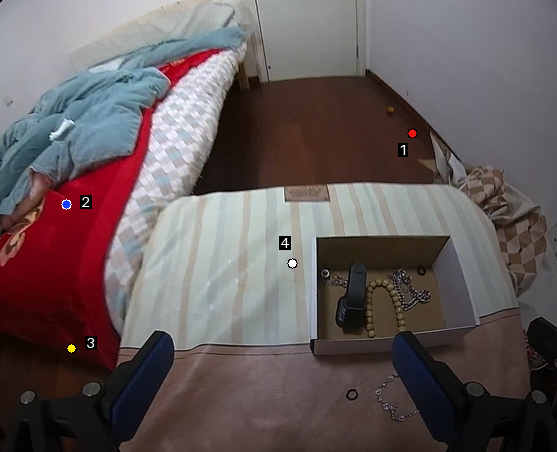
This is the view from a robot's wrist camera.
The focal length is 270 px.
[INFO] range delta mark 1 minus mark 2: 0.93 meters
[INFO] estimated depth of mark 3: 0.43 meters
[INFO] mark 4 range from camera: 0.36 meters
